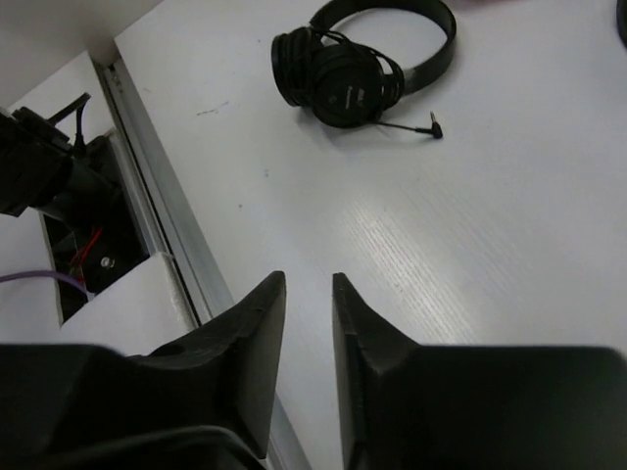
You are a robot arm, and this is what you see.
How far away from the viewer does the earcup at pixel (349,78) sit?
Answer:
approx. 31.0 centimeters
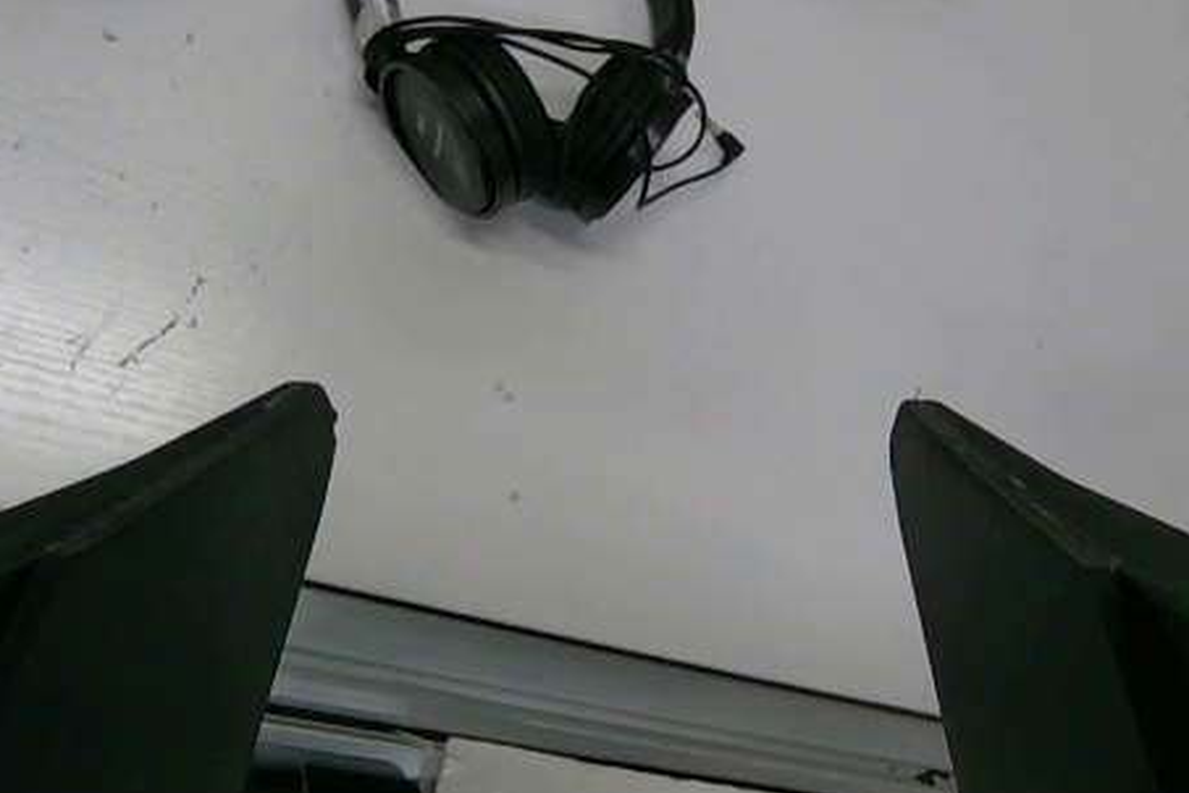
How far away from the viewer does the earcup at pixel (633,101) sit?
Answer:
approx. 37.9 centimeters
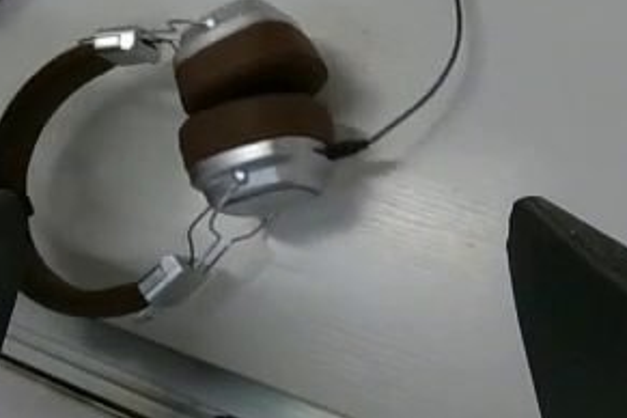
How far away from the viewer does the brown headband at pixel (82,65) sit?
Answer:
approx. 48.3 centimeters
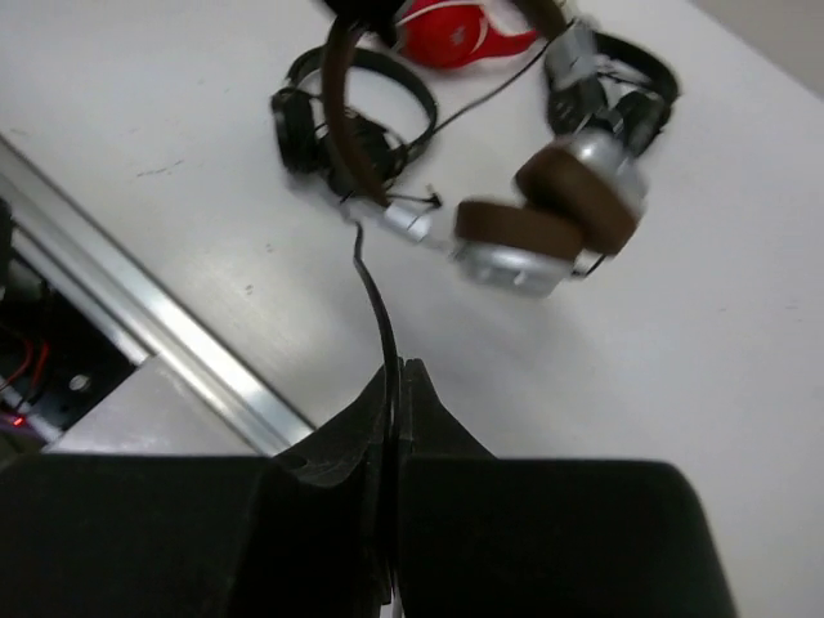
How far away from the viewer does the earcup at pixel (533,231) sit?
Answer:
approx. 28.0 centimeters
